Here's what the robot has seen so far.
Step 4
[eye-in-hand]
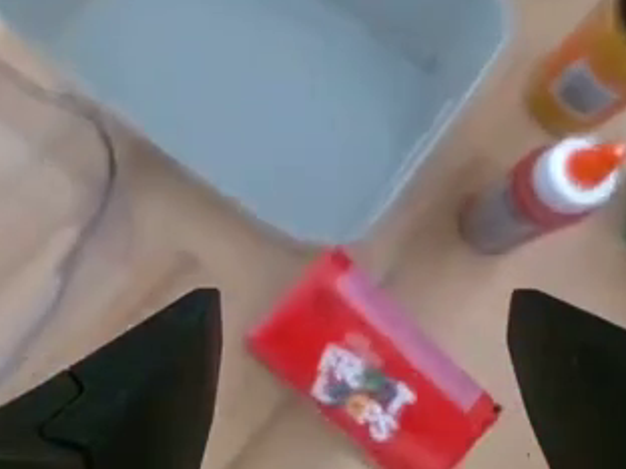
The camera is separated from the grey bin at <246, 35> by 0.340 m.
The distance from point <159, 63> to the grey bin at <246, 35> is 0.048 m.
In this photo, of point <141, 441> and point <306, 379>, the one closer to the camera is point <141, 441>.
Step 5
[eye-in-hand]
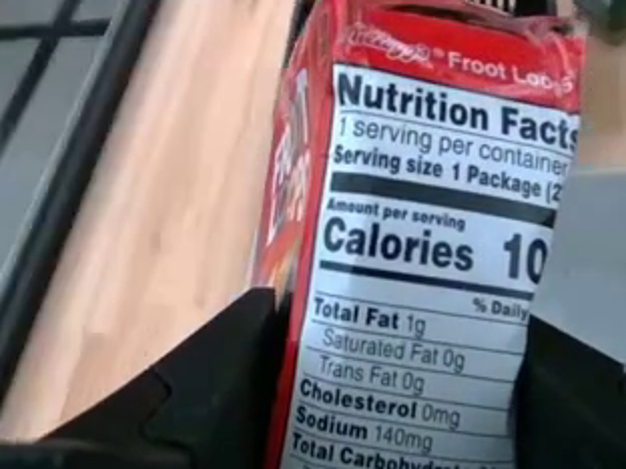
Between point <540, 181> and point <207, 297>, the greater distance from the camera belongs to point <207, 297>.
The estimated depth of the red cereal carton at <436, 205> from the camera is 0.080 m.
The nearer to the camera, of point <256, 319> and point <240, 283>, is point <256, 319>.
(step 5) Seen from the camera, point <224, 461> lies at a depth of 0.071 m.
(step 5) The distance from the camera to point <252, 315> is 0.093 m.
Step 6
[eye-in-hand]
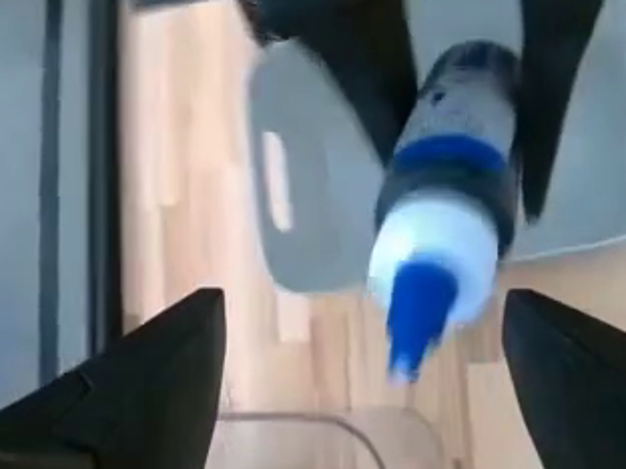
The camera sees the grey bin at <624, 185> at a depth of 0.336 m.
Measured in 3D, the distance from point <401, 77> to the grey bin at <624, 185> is 0.200 m.
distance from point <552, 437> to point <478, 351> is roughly 0.279 m
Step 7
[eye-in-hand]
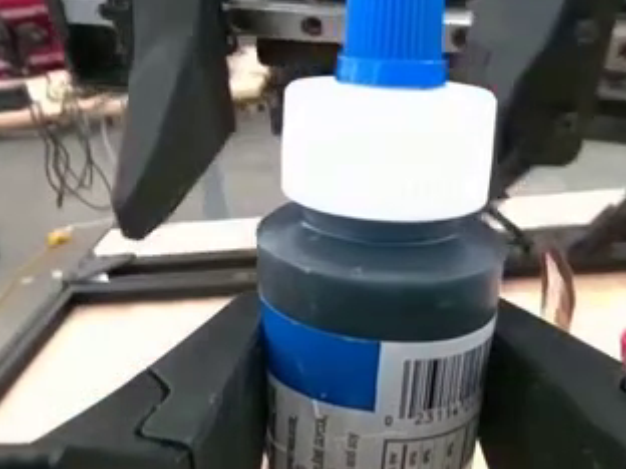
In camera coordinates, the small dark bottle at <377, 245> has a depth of 0.084 m.
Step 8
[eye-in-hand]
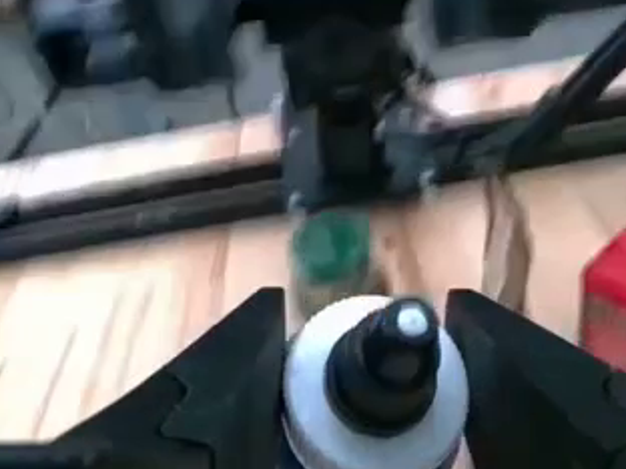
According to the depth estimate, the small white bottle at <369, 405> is 0.085 m from the camera.
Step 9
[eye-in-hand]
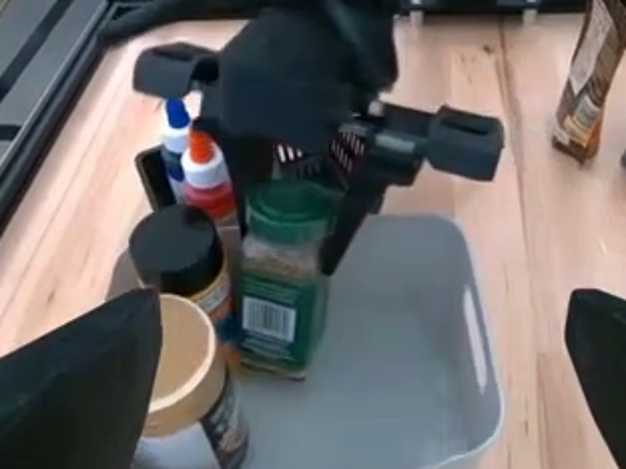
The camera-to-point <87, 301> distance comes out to 0.443 m.
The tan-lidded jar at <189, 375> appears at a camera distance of 0.275 m.
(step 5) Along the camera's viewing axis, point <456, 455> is 0.080 m out.
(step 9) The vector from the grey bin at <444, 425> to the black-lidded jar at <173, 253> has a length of 0.177 m.
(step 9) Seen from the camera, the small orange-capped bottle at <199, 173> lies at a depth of 0.382 m.
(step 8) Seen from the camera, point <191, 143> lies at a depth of 0.665 m.
